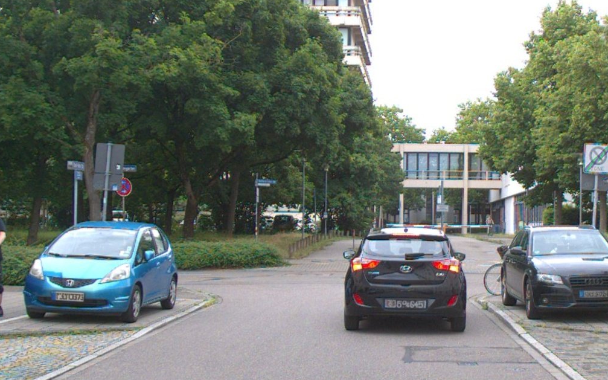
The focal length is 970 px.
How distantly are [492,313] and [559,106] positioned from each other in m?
37.3

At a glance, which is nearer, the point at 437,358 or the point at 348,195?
the point at 437,358

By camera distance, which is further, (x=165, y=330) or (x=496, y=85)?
(x=496, y=85)

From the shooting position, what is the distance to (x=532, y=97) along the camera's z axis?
54.5m

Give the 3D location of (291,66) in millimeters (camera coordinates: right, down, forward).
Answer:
(-479, -4605, 38764)

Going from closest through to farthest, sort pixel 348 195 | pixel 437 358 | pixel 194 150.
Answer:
pixel 437 358, pixel 194 150, pixel 348 195

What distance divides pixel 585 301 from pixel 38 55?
87.9ft

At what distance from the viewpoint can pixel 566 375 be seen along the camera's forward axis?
992cm

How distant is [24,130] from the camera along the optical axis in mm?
34487

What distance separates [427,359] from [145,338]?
485cm

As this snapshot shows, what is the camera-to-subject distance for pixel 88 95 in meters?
35.8

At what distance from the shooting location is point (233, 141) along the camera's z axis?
39.2 metres

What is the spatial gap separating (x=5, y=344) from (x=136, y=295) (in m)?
2.85

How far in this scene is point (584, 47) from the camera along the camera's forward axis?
5109 centimetres

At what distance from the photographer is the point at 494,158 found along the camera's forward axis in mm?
57099

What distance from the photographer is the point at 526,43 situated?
60.2 metres

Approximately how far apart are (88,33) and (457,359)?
985 inches

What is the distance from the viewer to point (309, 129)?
39.5 m

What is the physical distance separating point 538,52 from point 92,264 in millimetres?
46052

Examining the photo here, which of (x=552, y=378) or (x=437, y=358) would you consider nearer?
(x=552, y=378)

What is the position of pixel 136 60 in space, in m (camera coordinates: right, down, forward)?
(-5.85, -4.34, 35.33)

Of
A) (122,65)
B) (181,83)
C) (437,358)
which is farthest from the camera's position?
(181,83)

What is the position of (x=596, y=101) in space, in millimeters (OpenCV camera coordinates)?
(15554, -4491, 50793)
